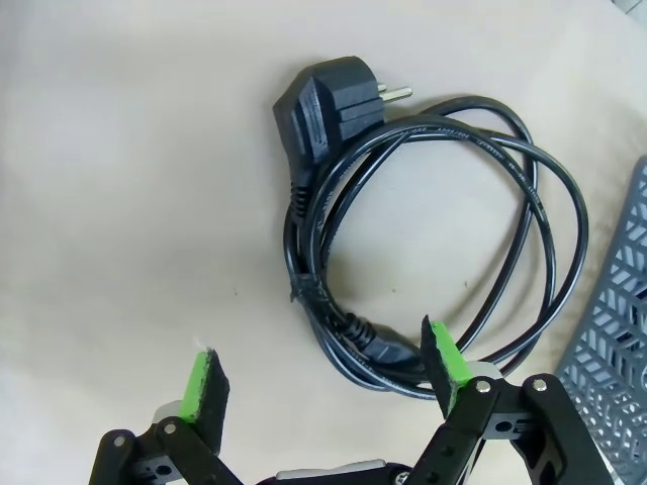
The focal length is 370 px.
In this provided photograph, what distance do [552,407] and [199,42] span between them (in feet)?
0.609

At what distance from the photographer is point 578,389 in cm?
21.1

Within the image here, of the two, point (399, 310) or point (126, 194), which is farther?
point (399, 310)

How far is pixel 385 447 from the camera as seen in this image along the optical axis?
0.244 m

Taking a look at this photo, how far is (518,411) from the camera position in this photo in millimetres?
87

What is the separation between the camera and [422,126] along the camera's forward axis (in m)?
0.133

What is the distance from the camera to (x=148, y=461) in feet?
0.268

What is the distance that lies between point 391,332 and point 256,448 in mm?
129

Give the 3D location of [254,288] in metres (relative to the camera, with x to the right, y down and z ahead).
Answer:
(-0.036, 0.020, 0.182)

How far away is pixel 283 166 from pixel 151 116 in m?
0.066

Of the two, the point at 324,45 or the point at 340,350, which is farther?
the point at 340,350

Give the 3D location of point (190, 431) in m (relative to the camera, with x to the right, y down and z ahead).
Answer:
(-0.036, 0.049, 0.085)

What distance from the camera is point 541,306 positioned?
0.198m

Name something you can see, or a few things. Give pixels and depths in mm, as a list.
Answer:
- coil (435, 244): 187 mm

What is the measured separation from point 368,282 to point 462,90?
0.109 m

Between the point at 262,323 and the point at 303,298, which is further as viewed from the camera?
the point at 262,323

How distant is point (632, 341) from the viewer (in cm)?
17.3

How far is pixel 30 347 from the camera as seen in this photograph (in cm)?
17.6
